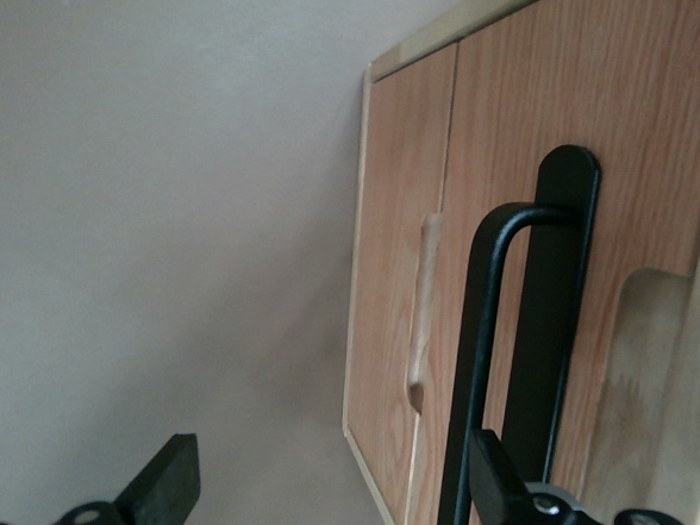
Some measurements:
the handle at (480, 323) distance from viewpoint = 158 millimeters.
closer to camera (the surface at (494, 455) vs the surface at (338, 339)) = The surface at (494, 455).
Euclidean the surface at (577, 12)–the handle at (480, 323) = 115 millimeters.
camera distance the surface at (370, 186) minus the surface at (577, 12) = 218 millimeters.
camera range to the surface at (29, 354) = 364 millimeters.
the surface at (494, 455) → the surface at (370, 186) length = 279 millimeters.
